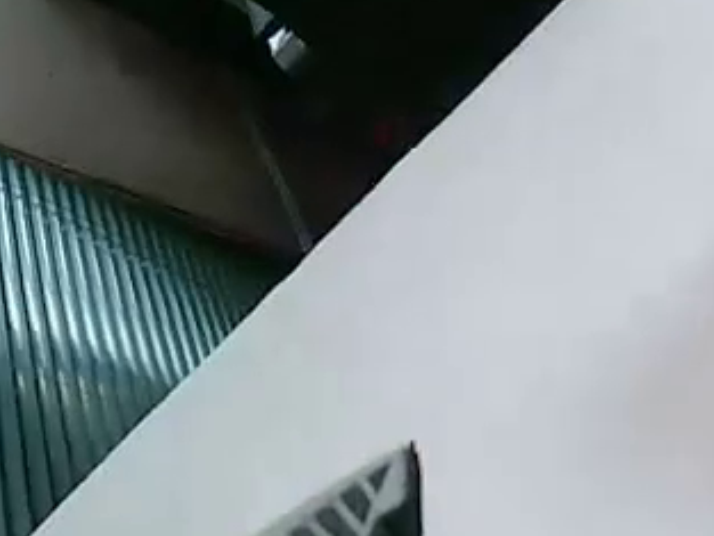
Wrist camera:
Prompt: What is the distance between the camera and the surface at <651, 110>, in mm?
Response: 459

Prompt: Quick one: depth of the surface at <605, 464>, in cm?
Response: 40.4

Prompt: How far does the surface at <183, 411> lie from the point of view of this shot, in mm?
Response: 610

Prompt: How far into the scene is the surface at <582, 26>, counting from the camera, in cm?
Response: 50.9

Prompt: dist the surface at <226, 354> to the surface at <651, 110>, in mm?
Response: 281

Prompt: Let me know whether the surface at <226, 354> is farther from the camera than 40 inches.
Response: no

